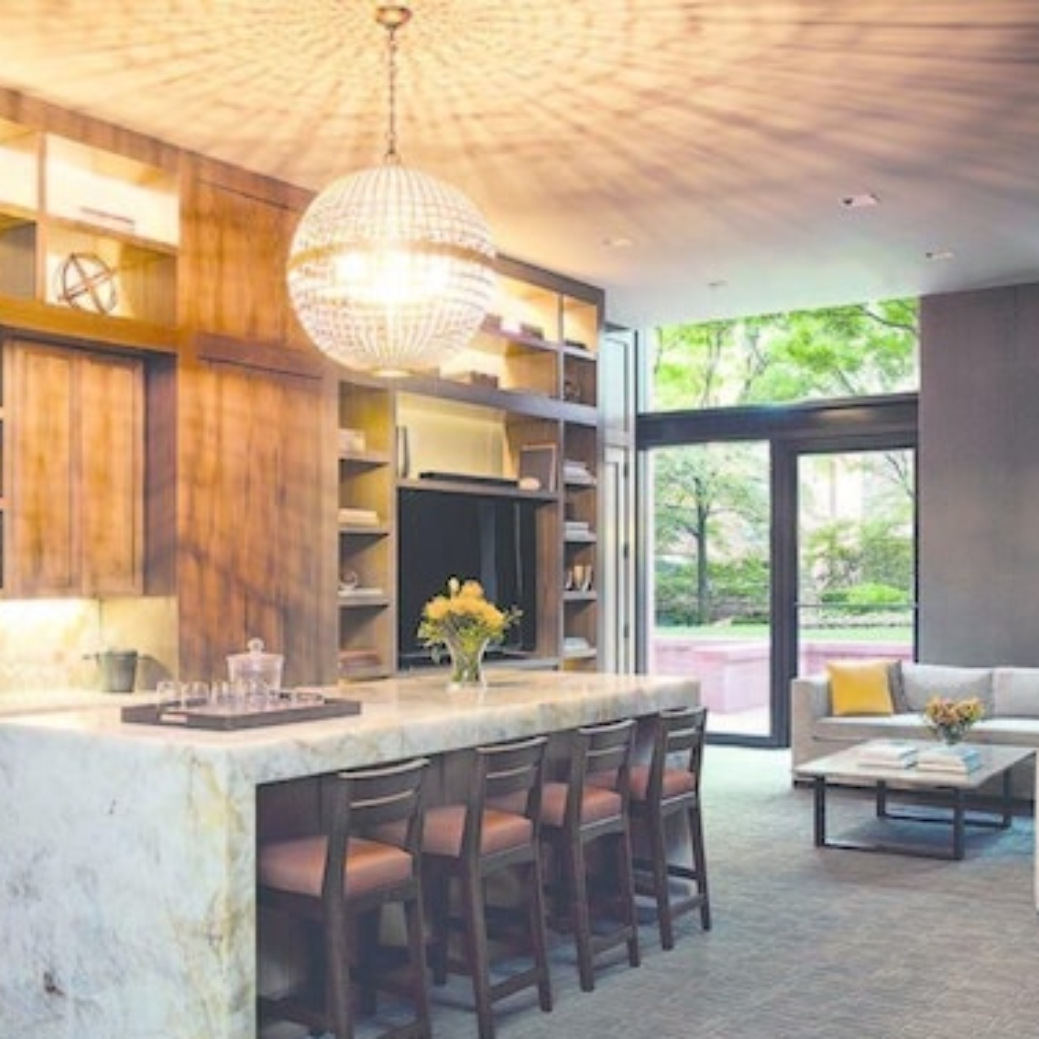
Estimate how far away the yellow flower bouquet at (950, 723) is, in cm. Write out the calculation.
Edge pixels: (923, 713), (984, 713)
Actual span ≈ 31.6 cm
Span in the image = 984 - 923 = 61 px
Focal length ≈ 1340 px
Depth = focal length · actual span / span in the image = 1340 · 31.6 / 61 = 694.2 cm
